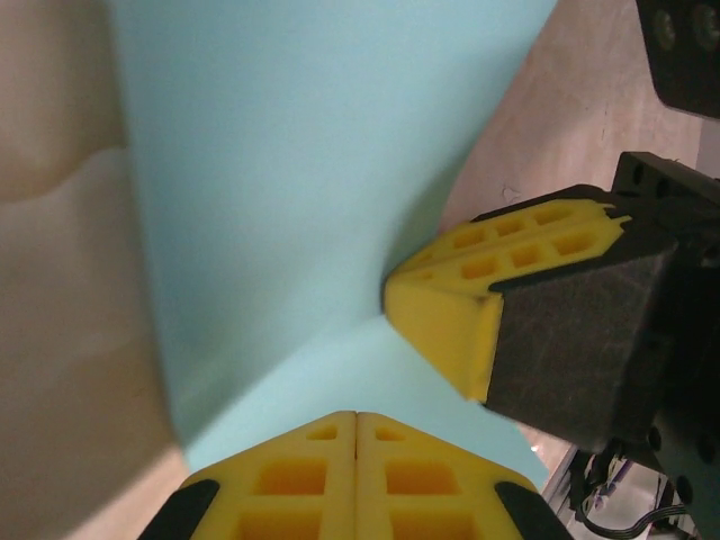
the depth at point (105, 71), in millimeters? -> 72 millimeters
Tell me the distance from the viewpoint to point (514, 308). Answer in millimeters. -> 102 millimeters
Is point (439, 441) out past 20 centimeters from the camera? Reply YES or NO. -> NO
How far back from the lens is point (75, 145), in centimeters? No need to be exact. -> 7 centimeters
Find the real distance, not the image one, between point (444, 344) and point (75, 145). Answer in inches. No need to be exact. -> 4 inches
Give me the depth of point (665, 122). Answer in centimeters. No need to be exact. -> 35 centimeters
